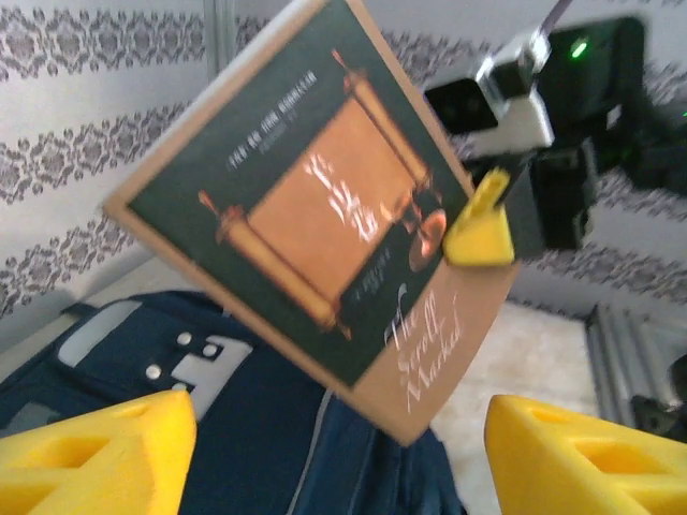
(1) Tell me how far into the scene the spot at (x=592, y=262) sits, measured from the camera.
A) 1373mm
B) 347mm
C) 691mm
D) 175mm
Solution: C
(2) What's the straight distance from the bag at pixel (x=247, y=440) over to the book at pixel (x=322, y=215)?
A) 508mm
B) 273mm
Solution: B
(3) Now find how far the spot at (x=274, y=129) is from the spot at (x=480, y=134).
A) 271mm
B) 164mm
Solution: B
(4) What is the distance between the camera and the bag at pixel (x=247, y=440)?
A) 199mm
B) 104mm
C) 382mm
Solution: C
(5) depth of the book at pixel (x=322, y=215)
A) 108mm
B) 195mm
Solution: B
(6) So how far is the spot at (x=316, y=406) from the spot at (x=507, y=494)?
A) 164mm
B) 349mm
Solution: B
(7) Tell me how far into the scene the spot at (x=38, y=288) sits, measured from the camera.
A) 257mm
B) 558mm
C) 1212mm
D) 119mm
Solution: B
